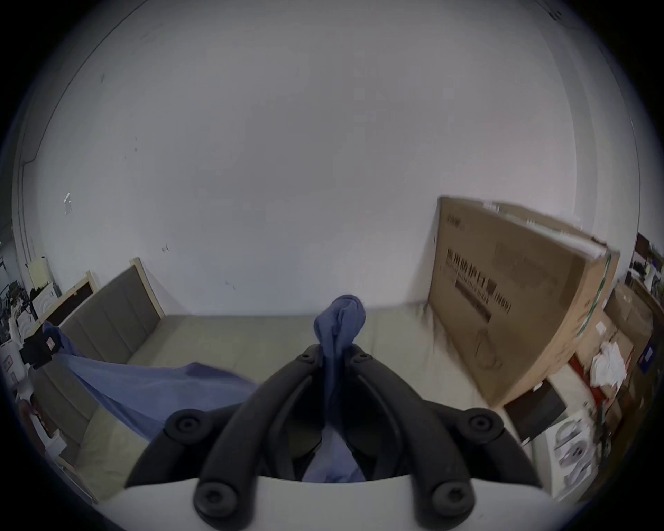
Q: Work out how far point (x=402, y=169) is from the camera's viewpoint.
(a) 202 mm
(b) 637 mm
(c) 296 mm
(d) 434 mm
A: (b) 637 mm
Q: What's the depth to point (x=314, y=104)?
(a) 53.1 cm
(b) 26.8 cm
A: (a) 53.1 cm
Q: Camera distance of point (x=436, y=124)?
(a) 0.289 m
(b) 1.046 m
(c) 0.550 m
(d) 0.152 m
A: (c) 0.550 m
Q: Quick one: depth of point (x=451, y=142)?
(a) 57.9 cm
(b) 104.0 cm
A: (a) 57.9 cm
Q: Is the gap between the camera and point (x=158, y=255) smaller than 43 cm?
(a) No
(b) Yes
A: (a) No
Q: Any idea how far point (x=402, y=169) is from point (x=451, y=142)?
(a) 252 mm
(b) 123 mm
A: (a) 252 mm
